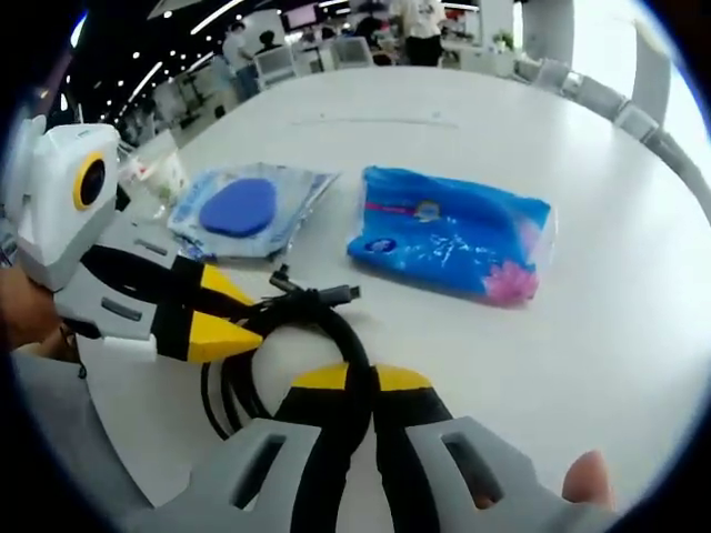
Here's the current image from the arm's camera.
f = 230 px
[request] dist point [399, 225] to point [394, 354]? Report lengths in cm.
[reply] 8.5 cm
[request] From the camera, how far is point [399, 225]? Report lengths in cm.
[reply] 15.9 cm
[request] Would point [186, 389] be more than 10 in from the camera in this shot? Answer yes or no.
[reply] no
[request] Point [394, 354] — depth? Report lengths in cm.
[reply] 12.7 cm
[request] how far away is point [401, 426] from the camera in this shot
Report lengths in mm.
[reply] 59 mm
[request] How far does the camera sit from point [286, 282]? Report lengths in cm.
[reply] 14.8 cm
